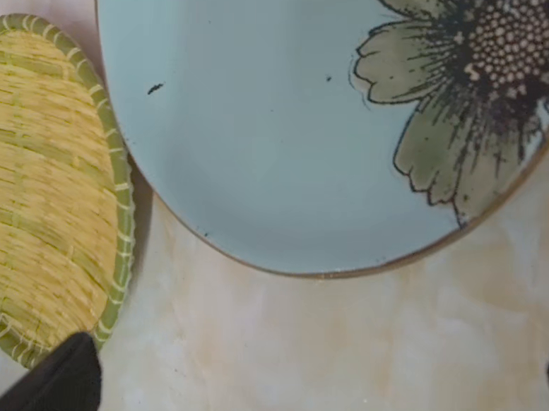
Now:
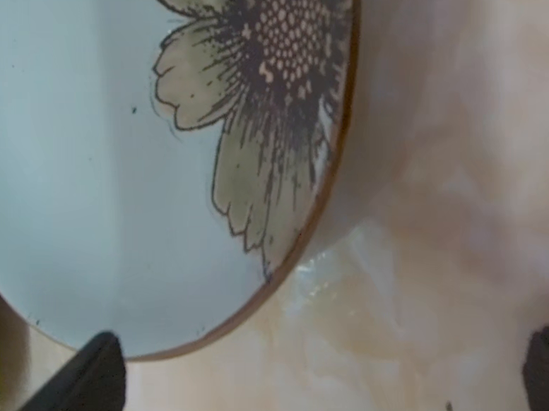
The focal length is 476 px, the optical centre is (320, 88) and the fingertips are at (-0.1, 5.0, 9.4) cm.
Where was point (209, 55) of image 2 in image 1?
[416, 49]
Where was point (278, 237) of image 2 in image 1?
[475, 196]
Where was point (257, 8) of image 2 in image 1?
[475, 22]
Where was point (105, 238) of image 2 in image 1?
[272, 176]
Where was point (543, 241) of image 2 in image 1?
out of view
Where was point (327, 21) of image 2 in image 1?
out of view
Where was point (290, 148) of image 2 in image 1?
[490, 132]
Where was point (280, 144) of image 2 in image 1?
[479, 128]
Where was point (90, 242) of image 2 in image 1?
[256, 172]
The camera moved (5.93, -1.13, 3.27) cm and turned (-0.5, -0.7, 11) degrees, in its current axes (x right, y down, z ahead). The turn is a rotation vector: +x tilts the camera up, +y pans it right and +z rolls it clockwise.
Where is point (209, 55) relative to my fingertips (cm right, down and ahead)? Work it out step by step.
In image 1: (416, 49)
Lens distortion: small
Corrected for the turn = (416, 49) rotated by (0.5, 0.7, -11) degrees = (412, 27)
Parallax in x = 412 − 209 = 203 px
Pixels from centre = 412 − 320 = 92 px
Depth = (focal length × move right − pixels from centre × move ahead) ÷ parallax = (476 × 5.93 − 92 × 3.27) ÷ 203 = (2822.68 − 300.84) ÷ 203 = 2521.84 ÷ 203 = 12.4 cm
Right of the camera = (x − centre x) × depth ÷ focal length = (209 − 320) × 12.4 ÷ 476 = -2.9 cm
Down from the camera = (y − centre y) × depth ÷ focal length = (55 − 88) × 12.4 ÷ 476 = -0.9 cm
From the fingertips = (right, down, depth) − fingertips = (-2.9, -0.9, 12.4) − (-0.1, 5.0, 9.4) = (-2.8, -5.9, 3.0) cm
Between the fingers? no
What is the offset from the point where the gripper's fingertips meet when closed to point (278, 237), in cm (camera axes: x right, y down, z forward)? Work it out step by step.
In image 1: (475, 196)
Lens distortion: small
Corrected for the turn = (475, 196) rotated by (0.5, 0.7, -11) degrees = (499, 160)
Parallax in x = 499 − 278 = 221 px
Pixels from centre = 499 − 320 = 179 px
Depth = (focal length × move right − pixels from centre × move ahead) ÷ parallax = (476 × 5.93 − 179 × 3.27) ÷ 221 = (2822.68 − 585.33) ÷ 221 = 2237.35 ÷ 221 = 10.1 cm
Right of the camera ≈ -0.9 cm
Down from the camera ≈ 3.0 cm
From the fingertips = (right, down, depth) − fingertips = (-0.9, 3.0, 10.1) − (-0.1, 5.0, 9.4) = (-0.8, -2.0, 0.7) cm
Between the fingers? no
